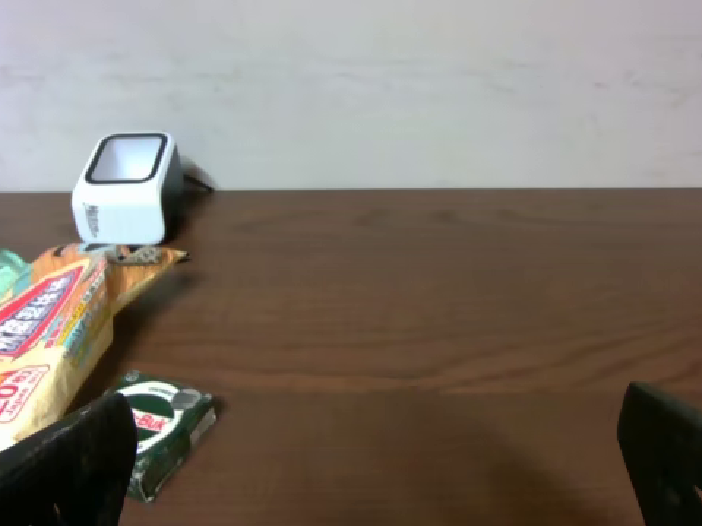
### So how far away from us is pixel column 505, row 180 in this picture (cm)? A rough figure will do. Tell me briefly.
Around 59 cm.

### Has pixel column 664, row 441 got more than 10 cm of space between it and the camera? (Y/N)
N

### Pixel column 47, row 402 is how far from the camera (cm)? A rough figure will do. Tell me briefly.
Looks like 27 cm.

